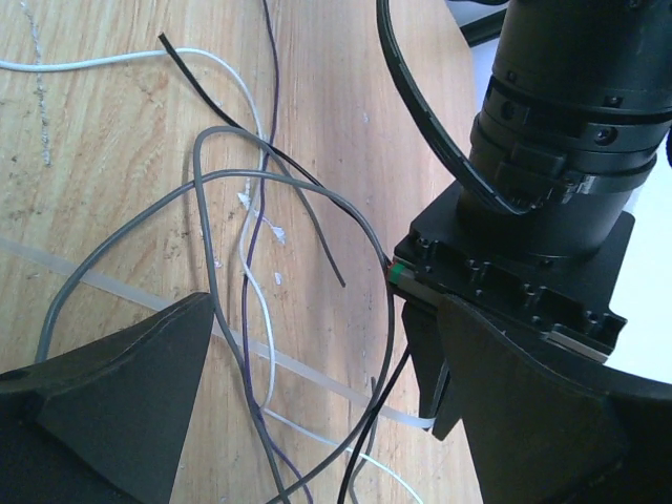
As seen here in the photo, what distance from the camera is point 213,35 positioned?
19.8 centimetres

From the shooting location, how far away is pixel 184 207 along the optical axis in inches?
6.85

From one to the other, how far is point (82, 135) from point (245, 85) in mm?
95

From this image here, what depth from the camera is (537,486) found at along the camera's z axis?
0.083 m

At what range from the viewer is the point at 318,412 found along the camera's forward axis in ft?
0.775

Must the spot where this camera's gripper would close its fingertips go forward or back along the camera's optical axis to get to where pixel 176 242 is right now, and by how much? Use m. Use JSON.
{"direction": "forward", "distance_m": 0.020}

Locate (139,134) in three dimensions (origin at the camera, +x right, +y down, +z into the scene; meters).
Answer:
(-0.078, -0.047, 0.160)

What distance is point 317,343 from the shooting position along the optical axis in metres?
0.242

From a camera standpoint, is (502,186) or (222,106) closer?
(502,186)

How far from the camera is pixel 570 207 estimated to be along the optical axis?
13.3cm

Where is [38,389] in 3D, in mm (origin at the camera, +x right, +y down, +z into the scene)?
(-46, 20, 62)

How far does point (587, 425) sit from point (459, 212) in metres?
0.112

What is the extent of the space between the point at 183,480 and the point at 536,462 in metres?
0.135

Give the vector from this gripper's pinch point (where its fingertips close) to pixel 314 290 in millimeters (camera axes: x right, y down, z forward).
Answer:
(-9, 3, 97)

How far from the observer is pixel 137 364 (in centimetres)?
9.1

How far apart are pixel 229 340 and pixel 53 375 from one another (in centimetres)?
11.3

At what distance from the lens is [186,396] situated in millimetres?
123

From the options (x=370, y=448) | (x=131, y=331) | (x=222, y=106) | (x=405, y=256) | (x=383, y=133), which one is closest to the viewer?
(x=131, y=331)

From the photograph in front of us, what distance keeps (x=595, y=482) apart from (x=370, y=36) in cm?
36.0

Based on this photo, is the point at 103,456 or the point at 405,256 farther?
the point at 405,256

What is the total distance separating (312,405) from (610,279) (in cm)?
16.1

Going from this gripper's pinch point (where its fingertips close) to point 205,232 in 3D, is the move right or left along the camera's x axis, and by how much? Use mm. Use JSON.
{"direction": "left", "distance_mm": 53}

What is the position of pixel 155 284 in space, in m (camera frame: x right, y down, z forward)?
(-0.071, 0.011, 0.159)

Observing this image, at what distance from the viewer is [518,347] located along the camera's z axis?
9.5cm

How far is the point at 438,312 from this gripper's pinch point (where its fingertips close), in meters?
0.044

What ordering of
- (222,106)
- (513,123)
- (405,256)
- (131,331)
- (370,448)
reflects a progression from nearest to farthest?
(131,331) < (513,123) < (405,256) < (222,106) < (370,448)

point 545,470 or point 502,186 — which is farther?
point 502,186
